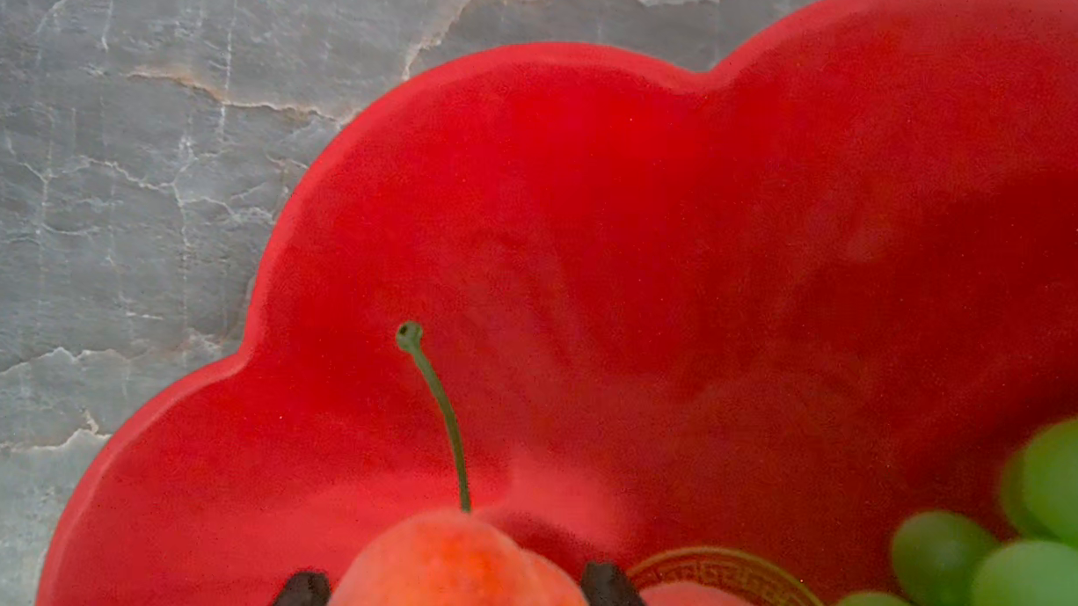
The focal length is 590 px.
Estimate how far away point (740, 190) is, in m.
0.109
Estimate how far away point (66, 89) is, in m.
0.173
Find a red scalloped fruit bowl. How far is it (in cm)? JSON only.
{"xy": [721, 237], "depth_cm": 11.6}
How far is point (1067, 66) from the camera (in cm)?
8.7
